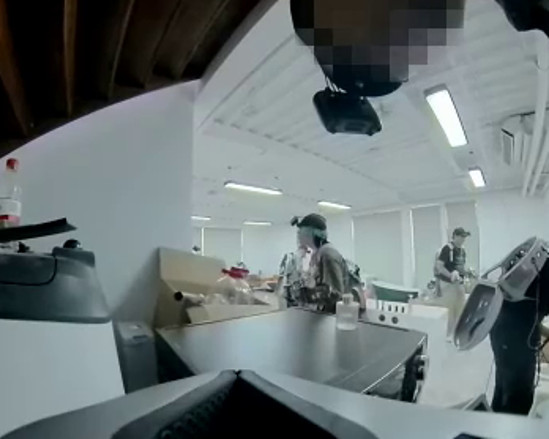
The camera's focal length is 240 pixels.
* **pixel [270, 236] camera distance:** 637.0 cm.
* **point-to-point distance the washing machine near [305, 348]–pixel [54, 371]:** 49.4 cm.
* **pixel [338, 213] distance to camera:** 592.0 cm.
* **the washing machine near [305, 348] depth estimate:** 51.2 cm.
